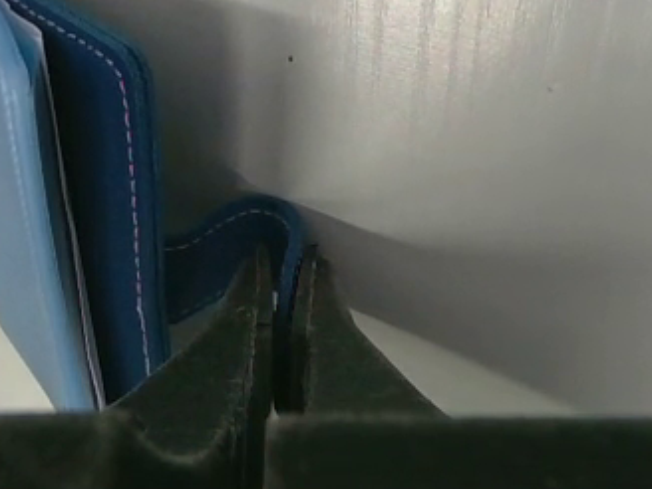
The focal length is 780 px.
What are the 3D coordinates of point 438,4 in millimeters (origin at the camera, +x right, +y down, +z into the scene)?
(16, -35, 110)

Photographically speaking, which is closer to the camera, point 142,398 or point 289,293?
point 142,398

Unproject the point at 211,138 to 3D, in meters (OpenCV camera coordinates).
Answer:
(-0.022, -0.020, 0.147)

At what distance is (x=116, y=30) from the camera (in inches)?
5.70

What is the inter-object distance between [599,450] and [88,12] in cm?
13.6

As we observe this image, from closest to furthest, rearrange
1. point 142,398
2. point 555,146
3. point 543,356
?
point 142,398
point 555,146
point 543,356

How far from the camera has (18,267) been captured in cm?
14.5

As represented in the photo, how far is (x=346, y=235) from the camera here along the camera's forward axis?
14.2cm

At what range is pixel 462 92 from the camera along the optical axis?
116mm

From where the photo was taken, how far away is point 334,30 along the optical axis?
0.121 meters

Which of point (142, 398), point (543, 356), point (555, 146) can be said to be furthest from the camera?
point (543, 356)

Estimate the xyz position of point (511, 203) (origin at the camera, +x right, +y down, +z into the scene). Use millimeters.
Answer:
(29, -6, 122)

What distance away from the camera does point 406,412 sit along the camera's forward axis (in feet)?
0.262

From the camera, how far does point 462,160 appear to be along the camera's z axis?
4.80 inches

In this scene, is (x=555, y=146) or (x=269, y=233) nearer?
(x=555, y=146)

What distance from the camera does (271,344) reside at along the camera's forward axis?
103 millimetres

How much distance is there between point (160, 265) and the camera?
0.136 metres

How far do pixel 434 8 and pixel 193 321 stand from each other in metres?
0.083

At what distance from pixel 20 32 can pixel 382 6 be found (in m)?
0.057

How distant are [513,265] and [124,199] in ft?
0.211

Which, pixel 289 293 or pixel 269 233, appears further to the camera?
pixel 269 233

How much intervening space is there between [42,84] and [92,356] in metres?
0.054
